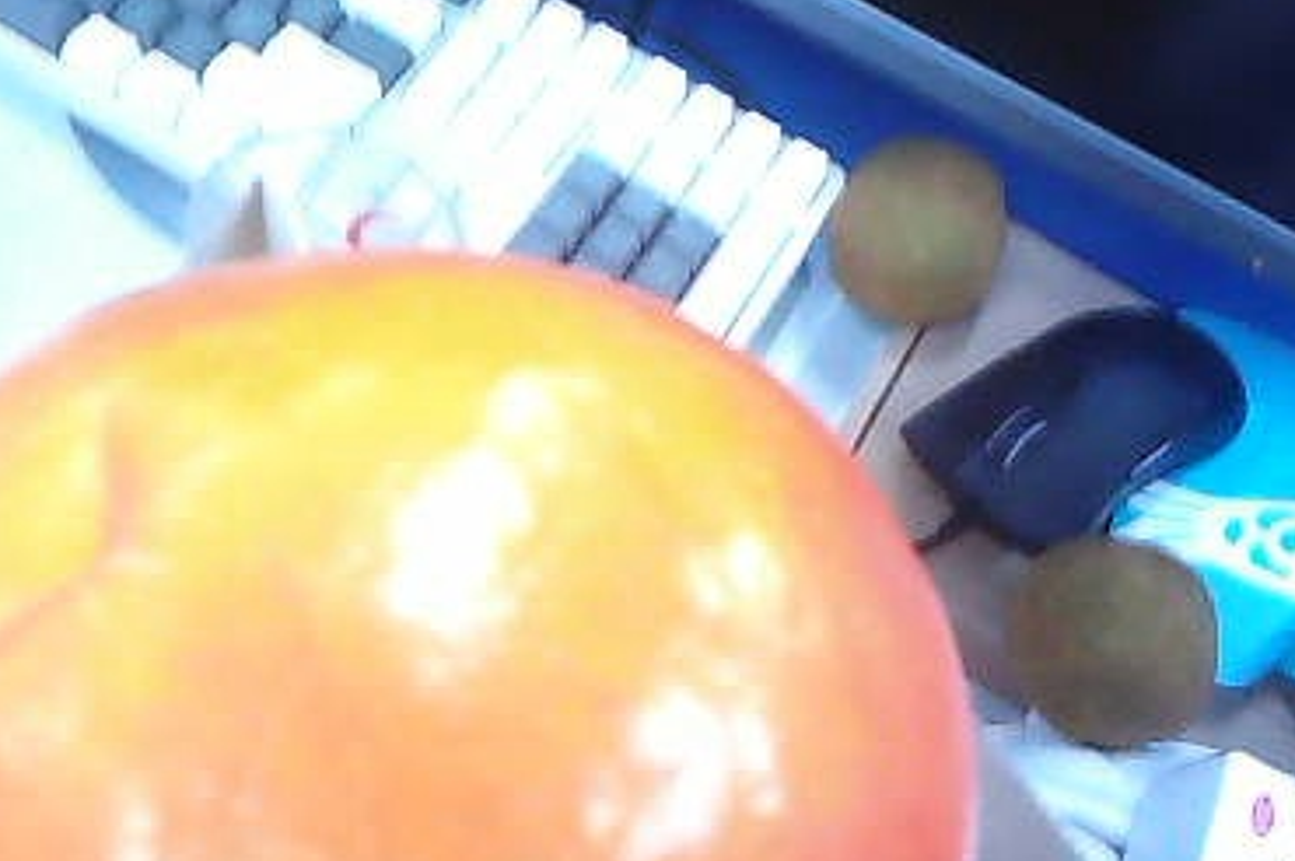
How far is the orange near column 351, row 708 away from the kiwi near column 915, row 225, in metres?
0.490 metres.
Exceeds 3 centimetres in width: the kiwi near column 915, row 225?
Yep.
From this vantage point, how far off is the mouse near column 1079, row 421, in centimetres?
49.9 centimetres.
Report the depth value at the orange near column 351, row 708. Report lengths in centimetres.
7.9 centimetres.
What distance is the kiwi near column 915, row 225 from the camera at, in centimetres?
54.4 centimetres.
